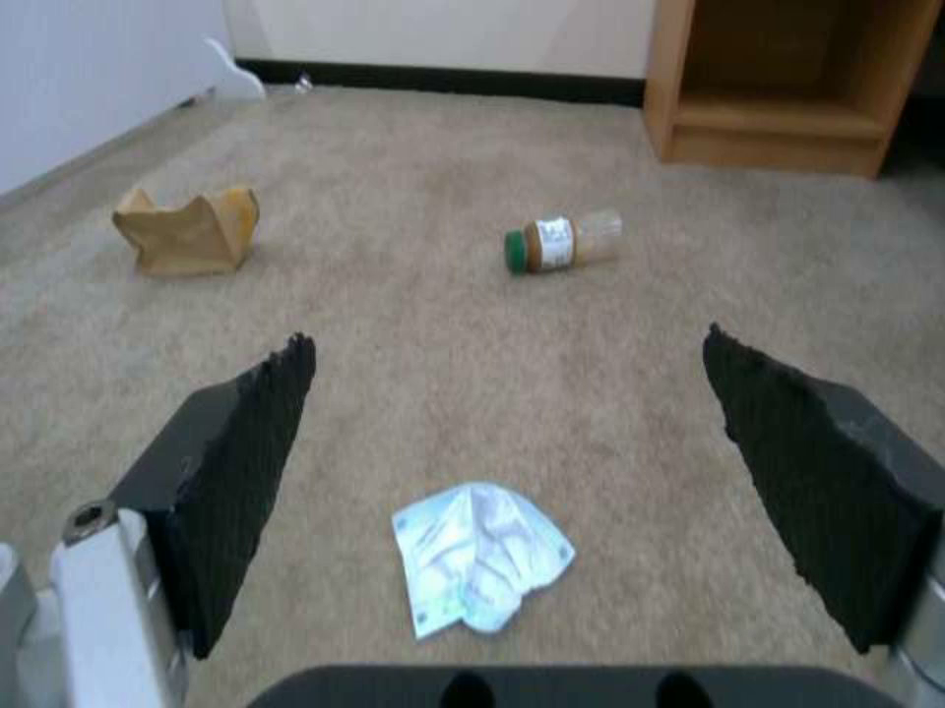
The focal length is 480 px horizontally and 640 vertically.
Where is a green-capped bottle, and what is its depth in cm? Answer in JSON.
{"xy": [561, 242], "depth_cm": 64.2}
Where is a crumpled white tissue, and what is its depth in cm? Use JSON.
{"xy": [479, 556], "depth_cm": 36.5}
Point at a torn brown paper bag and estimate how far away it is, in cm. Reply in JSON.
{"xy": [187, 232], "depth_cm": 63.0}
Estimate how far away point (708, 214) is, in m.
0.793
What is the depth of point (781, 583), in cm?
36.9
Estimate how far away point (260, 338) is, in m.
0.572
